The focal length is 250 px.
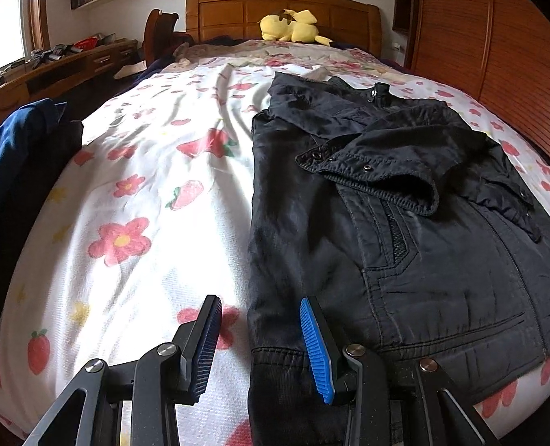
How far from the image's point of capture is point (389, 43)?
1.67 metres

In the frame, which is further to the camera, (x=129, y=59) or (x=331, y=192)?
(x=129, y=59)

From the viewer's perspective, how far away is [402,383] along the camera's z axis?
0.06 m

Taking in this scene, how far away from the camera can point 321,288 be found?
129mm

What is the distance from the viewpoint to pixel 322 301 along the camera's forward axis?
0.12m

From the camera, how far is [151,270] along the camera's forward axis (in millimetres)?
145

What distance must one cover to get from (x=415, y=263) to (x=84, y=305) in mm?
210

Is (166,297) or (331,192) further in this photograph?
(331,192)

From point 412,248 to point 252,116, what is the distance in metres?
0.32

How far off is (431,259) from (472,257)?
0.05 m

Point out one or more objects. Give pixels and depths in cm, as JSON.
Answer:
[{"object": "bed", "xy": [149, 206], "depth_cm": 19.1}, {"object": "jacket", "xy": [385, 223], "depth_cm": 16.7}]

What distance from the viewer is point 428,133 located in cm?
29.0

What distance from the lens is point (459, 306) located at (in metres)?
0.12

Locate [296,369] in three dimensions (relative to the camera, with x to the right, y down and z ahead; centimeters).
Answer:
(1.0, 6.1, 9.5)

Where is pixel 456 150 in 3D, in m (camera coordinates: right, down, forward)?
(0.256, -0.107, 0.284)

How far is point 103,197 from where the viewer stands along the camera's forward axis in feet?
0.67

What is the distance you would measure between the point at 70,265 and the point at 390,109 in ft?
1.97

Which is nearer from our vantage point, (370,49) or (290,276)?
(290,276)
